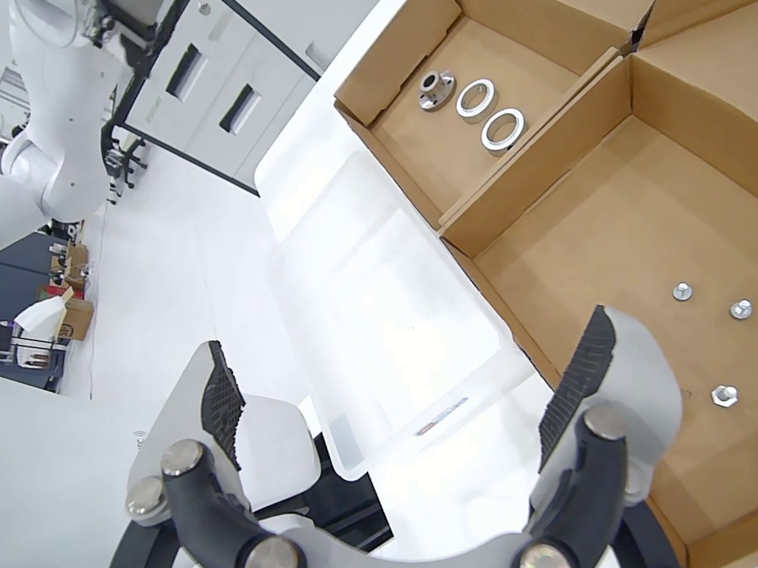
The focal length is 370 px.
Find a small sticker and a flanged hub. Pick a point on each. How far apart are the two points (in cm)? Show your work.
Small sticker: at (441, 415), depth ~ 32.5 cm
Flanged hub: at (429, 89), depth ~ 47.7 cm
Gap across the image ~ 39.2 cm
Depth gap = 47.7 - 32.5 = 15.2 cm
Straight-line distance = sqrt(gap across the image**2 + depth gap**2) = sqrt(39.2**2 + 15.2**2) = 42.0 cm
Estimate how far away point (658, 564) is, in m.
0.066
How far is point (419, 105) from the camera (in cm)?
50.3
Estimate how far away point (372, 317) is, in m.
0.470
